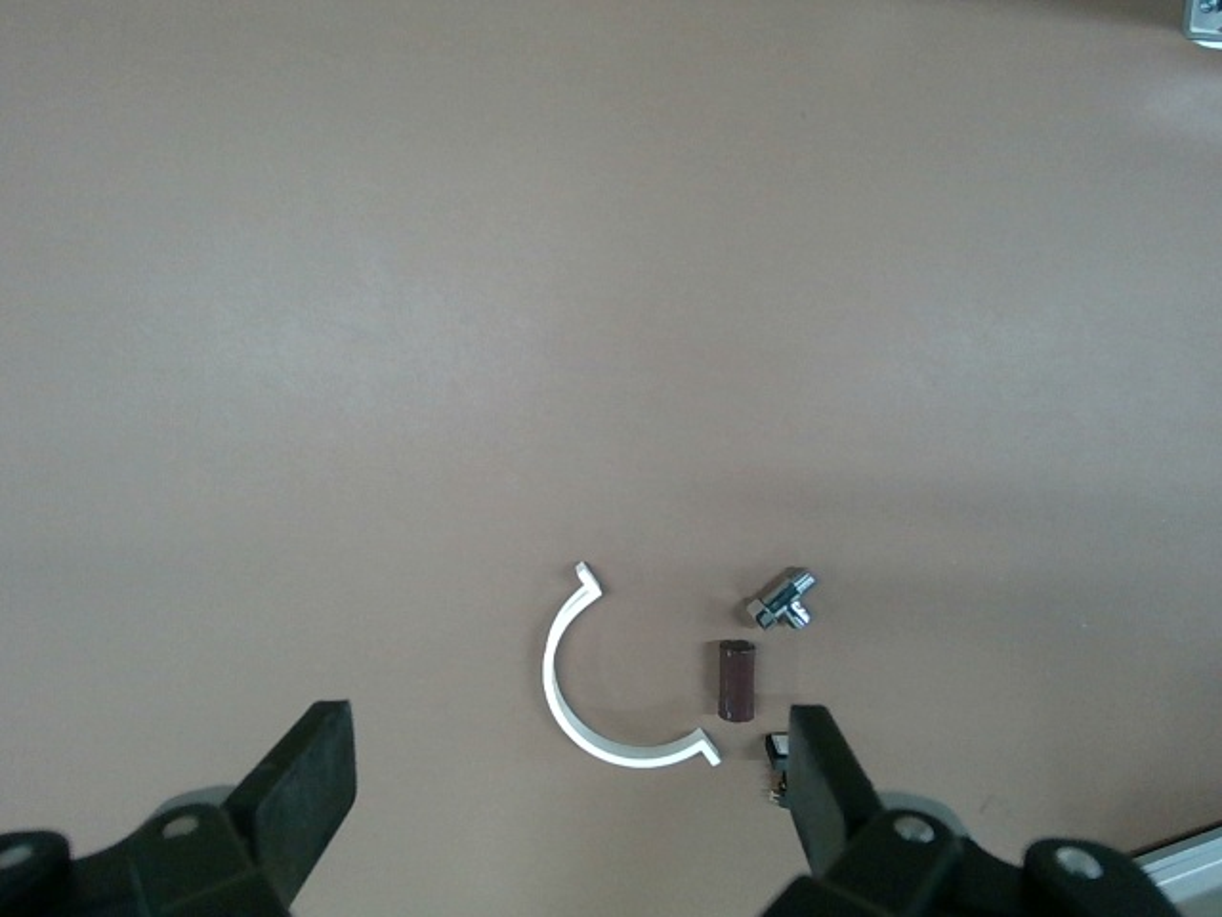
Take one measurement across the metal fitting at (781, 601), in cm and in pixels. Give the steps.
Real size: about 4.0 cm
Edge pixels: (781, 574), (781, 621)
Size in pixels = 621 - 574 = 47 px
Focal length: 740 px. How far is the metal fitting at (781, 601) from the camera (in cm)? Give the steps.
Depth = focal length * real size / size in pixels = 740 * 4.0 / 47 = 63.0 cm
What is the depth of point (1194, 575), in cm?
62.5
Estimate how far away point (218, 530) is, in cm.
60.5
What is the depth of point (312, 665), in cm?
61.6
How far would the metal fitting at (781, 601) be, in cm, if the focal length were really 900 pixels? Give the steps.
Depth = focal length * real size / size in pixels = 900 * 4.0 / 47 = 76.6 cm
